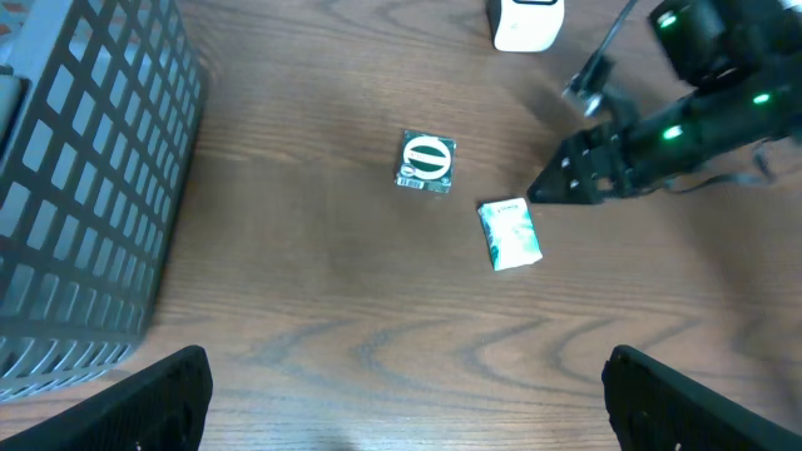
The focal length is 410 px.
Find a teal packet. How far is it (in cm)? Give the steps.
Position in the image: (505, 217)
Opposite edges: (501, 202), (519, 266)
Size in pixels = sqrt((519 - 501)**2 + (266 - 202)**2) = 66 px
Actual size ~ 7.6 cm
Depth = focal length * actual size / size in pixels = 410 * 7.6 / 66 = 47.2 cm
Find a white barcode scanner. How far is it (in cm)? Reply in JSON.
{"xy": [524, 19], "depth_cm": 53.7}
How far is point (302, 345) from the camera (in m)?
0.414
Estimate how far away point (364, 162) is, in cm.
49.3
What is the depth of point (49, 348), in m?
0.248
